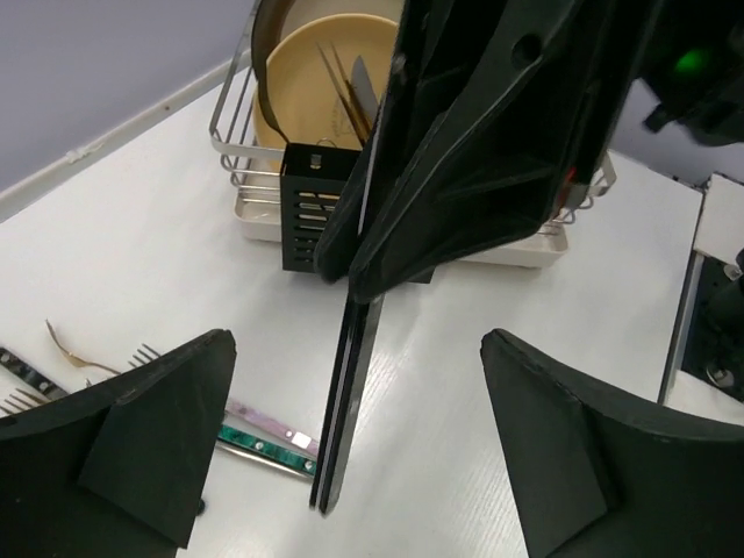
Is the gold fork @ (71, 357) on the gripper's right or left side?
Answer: left
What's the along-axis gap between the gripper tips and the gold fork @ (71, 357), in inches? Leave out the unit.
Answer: 5.1
